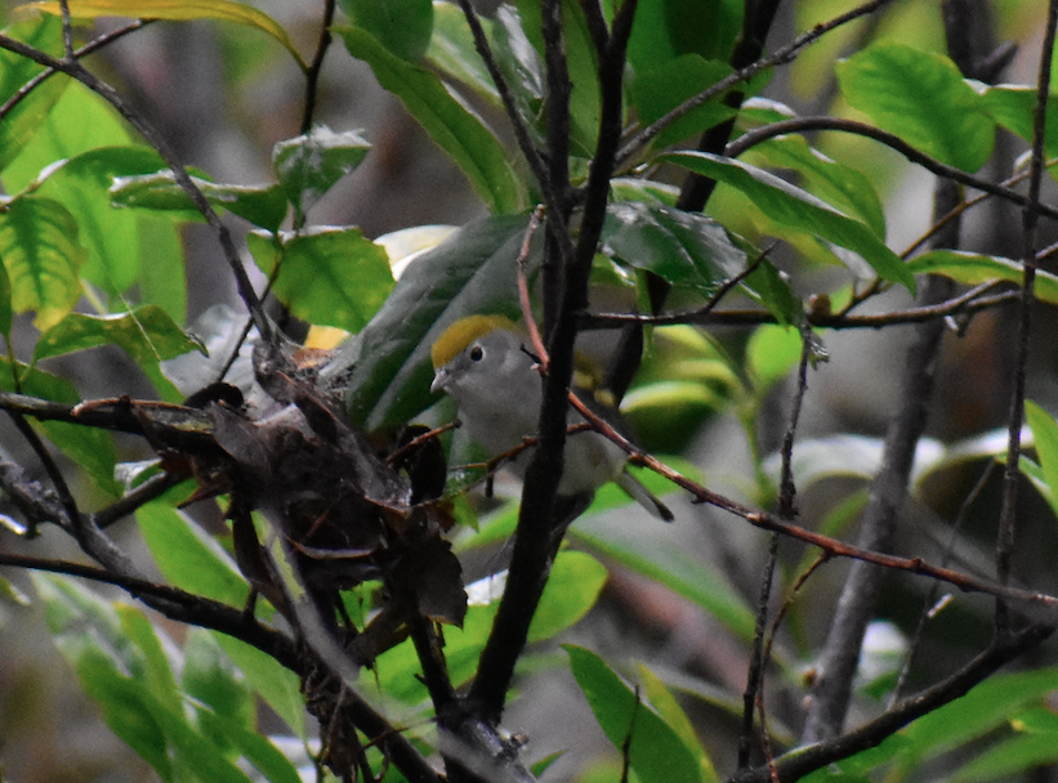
Prompt: Give me the width of the branch at column 821, row 320, please. (Unit: inches)
Response: 0.2

